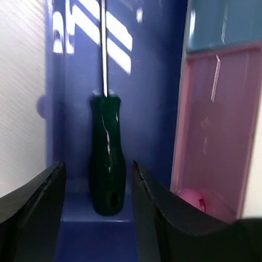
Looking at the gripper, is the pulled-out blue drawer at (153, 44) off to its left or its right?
right
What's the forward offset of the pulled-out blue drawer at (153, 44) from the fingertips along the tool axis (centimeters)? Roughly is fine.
12cm
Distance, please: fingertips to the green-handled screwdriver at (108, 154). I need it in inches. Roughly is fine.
3in
